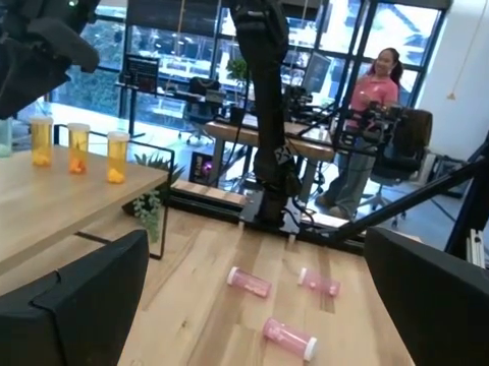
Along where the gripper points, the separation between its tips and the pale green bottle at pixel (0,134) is 25.2cm.
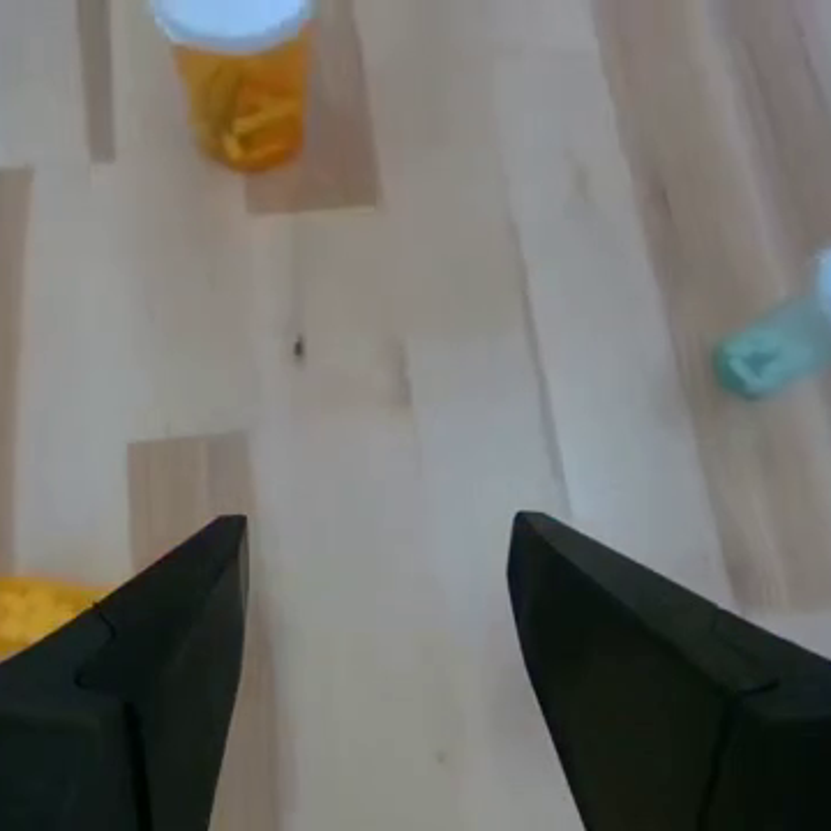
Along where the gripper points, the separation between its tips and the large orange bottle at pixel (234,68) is 13.2cm.
